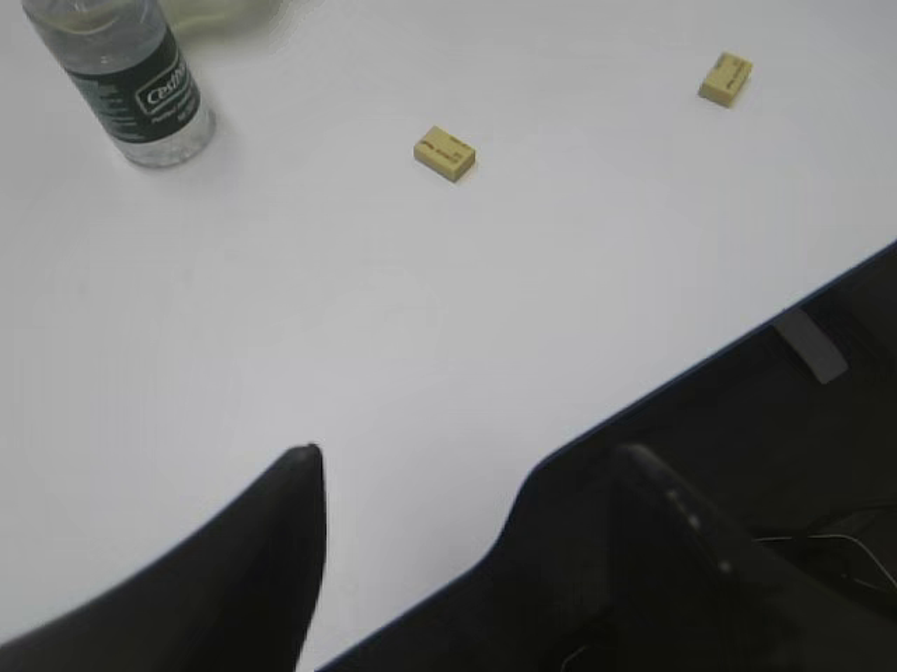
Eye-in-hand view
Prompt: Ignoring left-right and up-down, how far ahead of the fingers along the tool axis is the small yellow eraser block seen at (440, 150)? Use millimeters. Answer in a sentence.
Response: Along where the gripper points, the separation between its tips and the small yellow eraser block seen at (440, 150) is 310 millimeters.

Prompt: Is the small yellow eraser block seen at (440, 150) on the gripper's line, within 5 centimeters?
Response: yes

